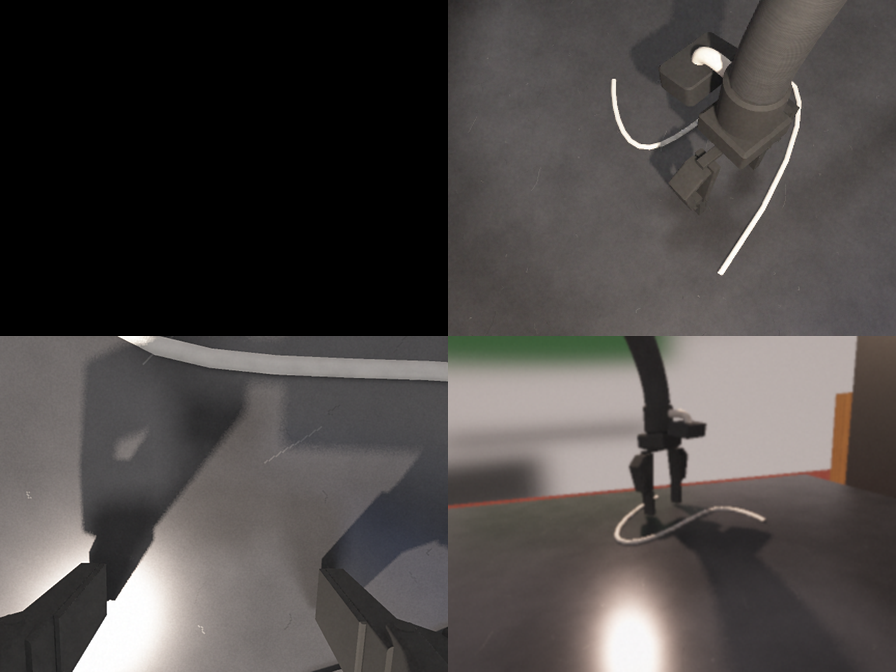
- distance from point x=16, y=588 to point x=287, y=511?
Options: 314 mm | 60 mm | 181 mm | 105 mm
- 105 mm
- Give me the range from the camera to point x=401, y=519.
Options: 303 mm | 138 mm
- 138 mm
- Distance of point x=287, y=511 from camera < 300 mm?
Options: Yes | No
- Yes
- Along the viewing direction, how far away is point x=251, y=435?
Options: 132 mm | 289 mm | 195 mm
- 132 mm
- Estimate how far from the lens point x=41, y=525 is.
Options: 71 mm | 265 mm | 137 mm
- 137 mm
- How much is the distance from point x=251, y=435 to point x=401, y=519?
Options: 62 mm | 94 mm
- 62 mm
- Please estimate how far point x=69, y=557 lies from point x=41, y=525.
- 15 mm
